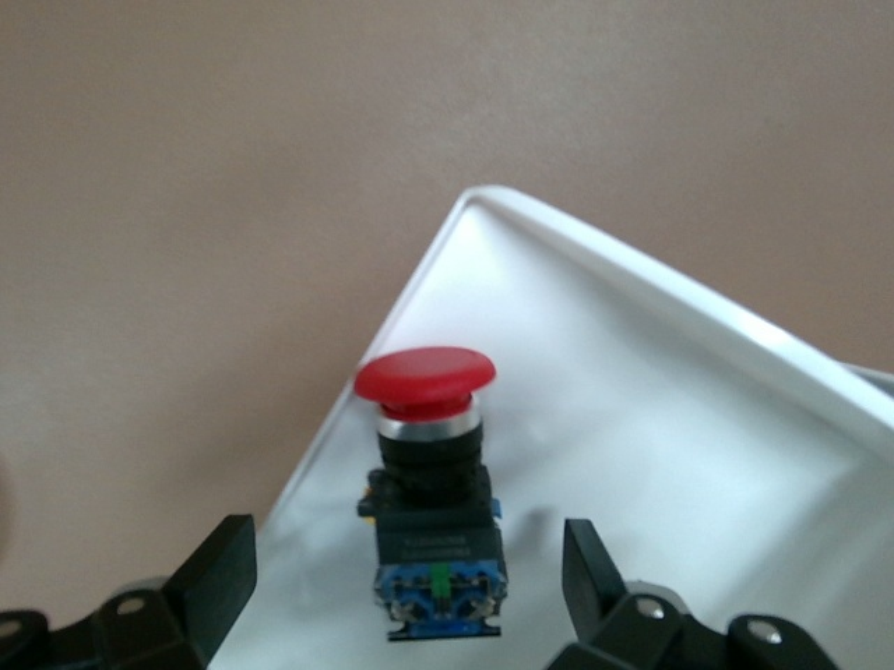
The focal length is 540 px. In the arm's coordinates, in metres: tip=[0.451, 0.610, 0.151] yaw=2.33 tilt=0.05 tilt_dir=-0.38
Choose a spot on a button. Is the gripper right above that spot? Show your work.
Button: pixel (430, 489)
Where the gripper would land: (414, 533)
Offset right in the picture: about 0.006 m
Offset up in the picture: about 0.019 m
Picture right, in the arm's axes = (cos(yaw), sin(yaw)) = (cos(2.33), sin(2.33)) = (-0.688, 0.725)
Picture up, in the arm's axes = (-sin(yaw), cos(yaw)) = (-0.725, -0.688)
Move = offset right * picture right + offset up * picture up = 0.006 * (-0.688, 0.725) + 0.019 * (-0.725, -0.688) = (-0.018, -0.009) m
New position = tip + move = (0.451, 0.610) + (-0.018, -0.009) = (0.433, 0.601) m
Length of the move = sqrt((-0.018)^2 + (-0.009)^2) = 0.02012 m
Lined up (within 0.02 m)? 0.02012 >= 0.02, so no
